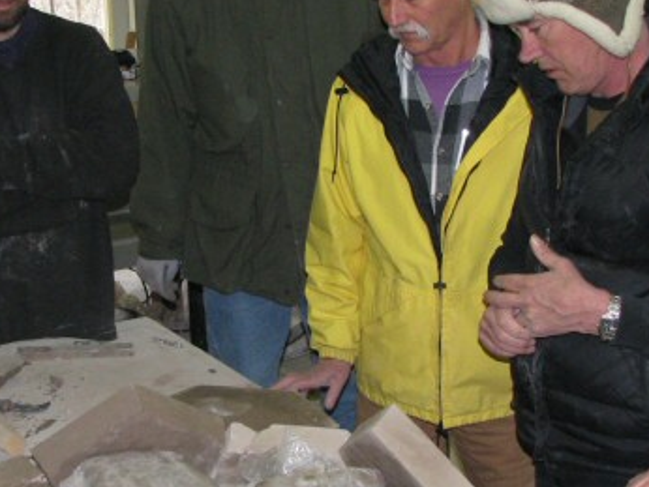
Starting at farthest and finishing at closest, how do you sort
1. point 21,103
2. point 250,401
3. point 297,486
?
point 21,103 > point 250,401 > point 297,486

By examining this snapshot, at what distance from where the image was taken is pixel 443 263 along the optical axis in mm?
2619

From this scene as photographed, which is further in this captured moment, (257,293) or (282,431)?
(257,293)

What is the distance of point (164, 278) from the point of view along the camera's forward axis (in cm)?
354

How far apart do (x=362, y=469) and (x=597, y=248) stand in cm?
53

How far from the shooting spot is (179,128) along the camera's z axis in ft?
11.3

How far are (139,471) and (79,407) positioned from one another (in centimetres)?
57

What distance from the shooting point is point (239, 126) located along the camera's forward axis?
334cm

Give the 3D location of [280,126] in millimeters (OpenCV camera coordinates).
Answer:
(-105, -278, 3333)

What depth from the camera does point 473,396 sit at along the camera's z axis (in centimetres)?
268

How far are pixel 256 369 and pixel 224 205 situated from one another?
424 mm

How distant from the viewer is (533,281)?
7.49 ft

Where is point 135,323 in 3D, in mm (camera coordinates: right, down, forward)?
(-443, 188, 3286)

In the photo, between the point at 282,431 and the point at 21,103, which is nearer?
the point at 282,431

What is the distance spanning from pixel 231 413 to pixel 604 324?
77 cm

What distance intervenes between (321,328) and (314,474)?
2.18 feet

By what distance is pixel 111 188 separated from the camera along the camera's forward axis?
3.17 metres

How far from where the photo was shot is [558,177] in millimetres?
2394

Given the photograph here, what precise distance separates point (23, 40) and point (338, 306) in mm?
1009

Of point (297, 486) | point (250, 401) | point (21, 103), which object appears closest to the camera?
point (297, 486)

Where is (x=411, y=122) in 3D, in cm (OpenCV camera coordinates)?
(17, -23, 270)

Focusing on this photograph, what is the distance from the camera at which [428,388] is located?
269cm
